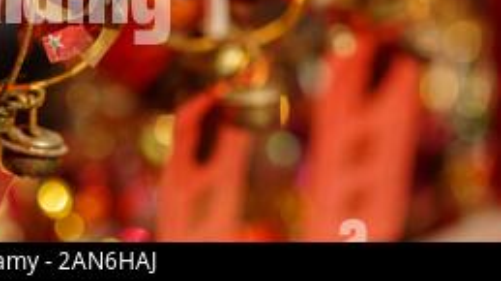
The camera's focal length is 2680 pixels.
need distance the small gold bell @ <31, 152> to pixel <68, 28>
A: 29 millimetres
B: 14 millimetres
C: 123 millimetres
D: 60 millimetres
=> A
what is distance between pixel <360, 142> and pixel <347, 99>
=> 16 millimetres
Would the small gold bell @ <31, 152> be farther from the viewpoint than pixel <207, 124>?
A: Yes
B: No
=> B
